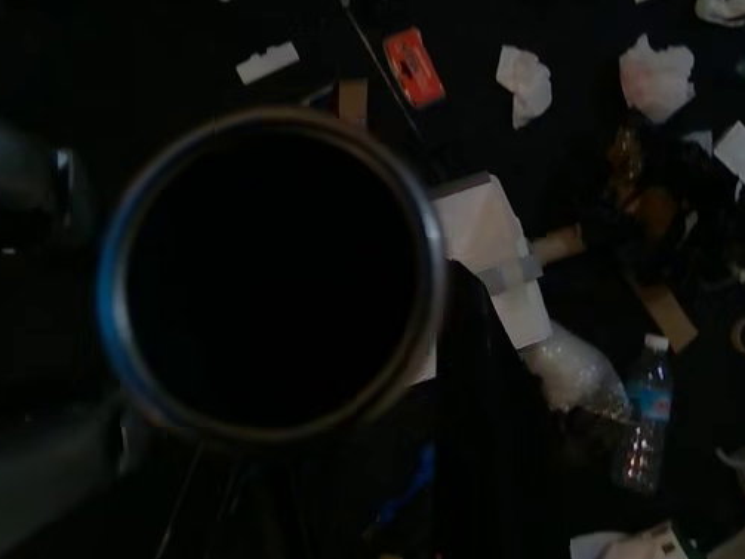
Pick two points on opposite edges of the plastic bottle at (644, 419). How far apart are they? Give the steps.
Real size ≈ 15.2 cm
Edges: (633, 488), (659, 337)
Size in pixels = √((659 - 633)² + (488 - 337)²) = 153 px
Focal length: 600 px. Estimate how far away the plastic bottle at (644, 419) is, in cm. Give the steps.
Distance from the camera = focal length · real size / size in pixels = 600 · 15.2 / 153 = 59.6 cm
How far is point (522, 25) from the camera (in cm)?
67.9
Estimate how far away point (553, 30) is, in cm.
68.3
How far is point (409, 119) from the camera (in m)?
0.652
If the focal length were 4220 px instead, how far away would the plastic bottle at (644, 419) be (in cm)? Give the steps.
Distance from the camera = focal length · real size / size in pixels = 4220 · 15.2 / 153 = 419.2 cm
